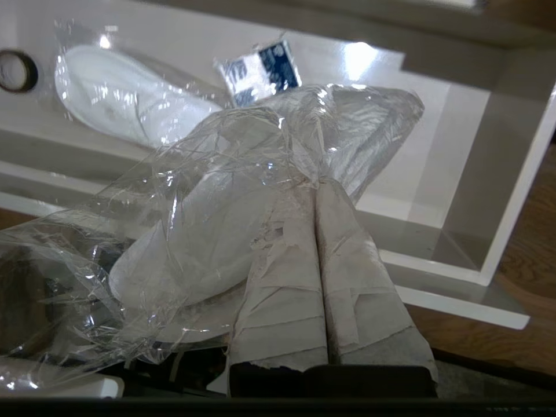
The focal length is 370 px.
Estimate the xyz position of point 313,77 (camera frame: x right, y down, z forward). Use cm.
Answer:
(5.1, -19.1, 53.9)

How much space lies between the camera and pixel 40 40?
1.860 feet

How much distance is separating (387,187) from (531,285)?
695 millimetres

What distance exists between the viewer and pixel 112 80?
539 mm

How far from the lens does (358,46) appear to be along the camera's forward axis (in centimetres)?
52.2

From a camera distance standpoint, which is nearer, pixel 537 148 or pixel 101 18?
pixel 537 148

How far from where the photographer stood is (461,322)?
1.024 metres

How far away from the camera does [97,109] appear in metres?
0.541

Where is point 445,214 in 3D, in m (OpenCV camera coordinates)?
(0.259, 0.009, 0.573)

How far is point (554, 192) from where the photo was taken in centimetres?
91.7

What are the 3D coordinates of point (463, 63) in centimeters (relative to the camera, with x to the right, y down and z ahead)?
(25.8, -20.3, 51.3)

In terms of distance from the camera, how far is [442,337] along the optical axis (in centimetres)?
104.2

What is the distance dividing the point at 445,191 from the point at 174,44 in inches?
18.26

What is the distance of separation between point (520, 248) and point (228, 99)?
0.862 meters

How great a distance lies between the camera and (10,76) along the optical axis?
581 mm

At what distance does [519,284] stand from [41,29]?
119.7 cm

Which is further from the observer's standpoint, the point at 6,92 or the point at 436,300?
the point at 6,92

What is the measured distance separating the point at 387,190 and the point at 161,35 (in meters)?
0.412

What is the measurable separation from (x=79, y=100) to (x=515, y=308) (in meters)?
0.636

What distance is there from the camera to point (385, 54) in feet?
1.709

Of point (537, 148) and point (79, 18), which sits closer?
point (537, 148)
